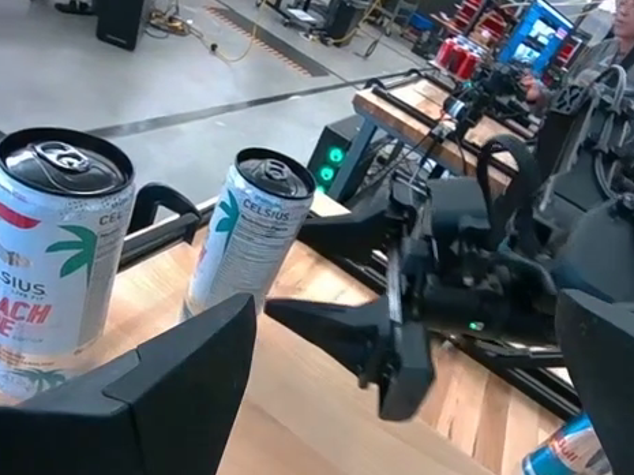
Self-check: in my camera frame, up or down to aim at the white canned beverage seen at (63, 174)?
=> up
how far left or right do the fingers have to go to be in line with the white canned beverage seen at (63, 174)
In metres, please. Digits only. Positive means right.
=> -0.145
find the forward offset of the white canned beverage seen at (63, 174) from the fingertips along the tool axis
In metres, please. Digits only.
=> 0.097
